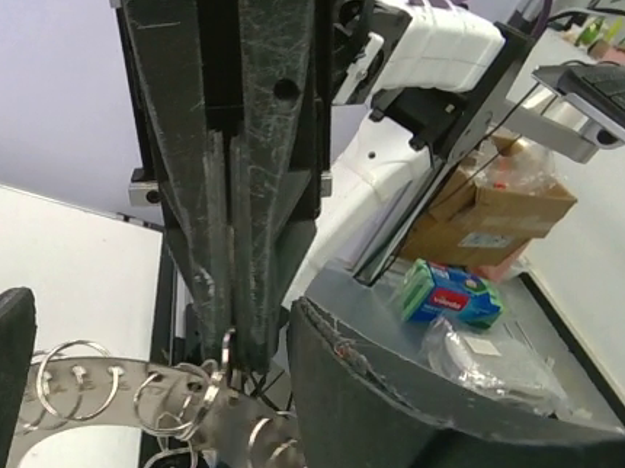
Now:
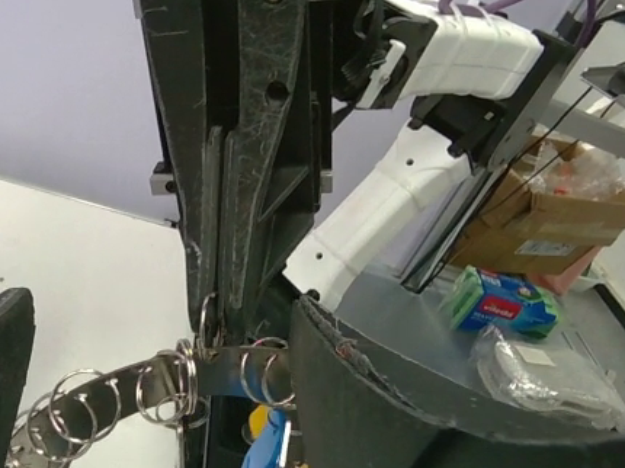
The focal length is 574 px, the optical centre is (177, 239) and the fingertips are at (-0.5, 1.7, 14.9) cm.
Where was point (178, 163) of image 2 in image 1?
[177, 176]
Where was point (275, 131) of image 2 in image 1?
[287, 136]
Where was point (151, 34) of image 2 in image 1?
[136, 26]
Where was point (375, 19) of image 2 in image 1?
[365, 9]
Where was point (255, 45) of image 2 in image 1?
[258, 38]
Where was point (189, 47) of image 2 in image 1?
[182, 40]
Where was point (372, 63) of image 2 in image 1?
[355, 57]
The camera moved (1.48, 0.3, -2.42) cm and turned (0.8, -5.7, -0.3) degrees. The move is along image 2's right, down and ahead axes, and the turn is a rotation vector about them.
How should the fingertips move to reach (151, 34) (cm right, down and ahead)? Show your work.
Match in image 1: (136, 26)
Lens distortion: small
Corrected for the turn = (136, 26) rotated by (-0.8, 5.7, 0.3) degrees = (194, 35)
Parallax in x = 194 − 151 = 43 px
Pixels from centre = 194 − 177 = 17 px
Depth = (focal length × move right − pixels from centre × move ahead) ÷ parallax = (574 × 1.48 − 17 × (-2.42)) ÷ 43 = (849.52 − (-41.14)) ÷ 43 = 890.66 ÷ 43 = 20.7 cm
Right of the camera = (x − centre x) × depth ÷ focal length = (151 − 177) × 20.7 ÷ 574 = -0.9 cm
Down from the camera = (y − centre y) × depth ÷ focal length = (34 − 239) × 20.7 ÷ 574 = -7.4 cm
From the fingertips = (right, down, depth) − fingertips = (-0.9, -7.4, 20.7) − (-0.5, 1.7, 14.9) = (-0.4, -9.1, 5.8) cm
Between the fingers? no
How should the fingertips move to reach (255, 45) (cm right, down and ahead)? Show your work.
Match in image 1: (258, 38)
Lens distortion: small
Corrected for the turn = (258, 38) rotated by (-0.8, 5.7, 0.3) degrees = (318, 44)
Parallax in x = 318 − 255 = 63 px
Pixels from centre = 318 − 177 = 141 px
Depth = (focal length × move right − pixels from centre × move ahead) ÷ parallax = (574 × 1.48 − 141 × (-2.42)) ÷ 63 = (849.52 − (-341.22)) ÷ 63 = 1190.74 ÷ 63 = 18.9 cm
Right of the camera = (x − centre x) × depth ÷ focal length = (255 − 177) × 18.9 ÷ 574 = 2.6 cm
Down from the camera = (y − centre y) × depth ÷ focal length = (45 − 239) × 18.9 ÷ 574 = -6.4 cm
From the fingertips = (right, down, depth) − fingertips = (2.6, -6.4, 18.9) − (-0.5, 1.7, 14.9) = (3.1, -8.1, 4.0) cm
Between the fingers? no
